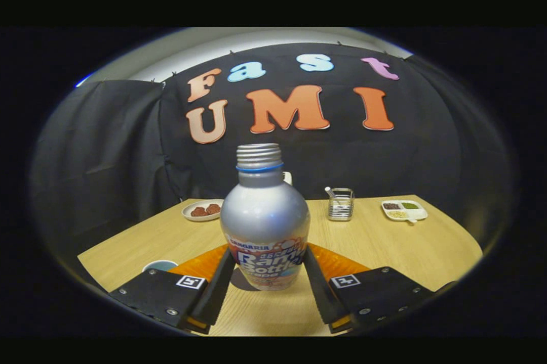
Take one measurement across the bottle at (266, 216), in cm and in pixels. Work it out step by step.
True span: about 6.1 cm
Opposite edges: (220, 216), (309, 216)
Span in the image = 309 - 220 = 89 px
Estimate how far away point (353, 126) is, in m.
0.619
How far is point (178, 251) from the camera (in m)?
0.397
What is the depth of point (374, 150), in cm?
62.1
